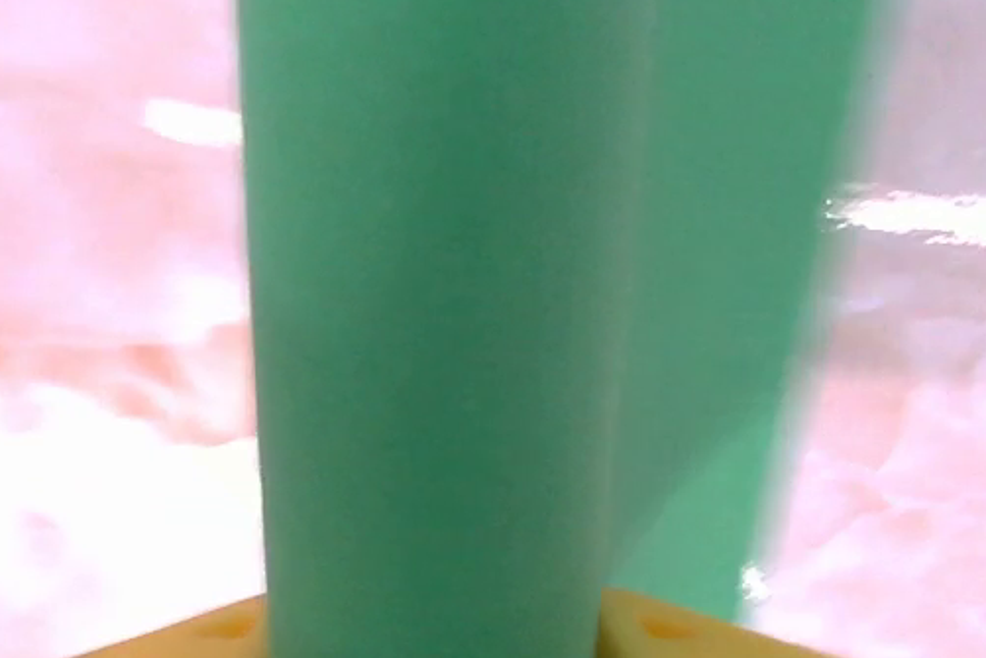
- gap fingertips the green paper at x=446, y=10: 7 cm
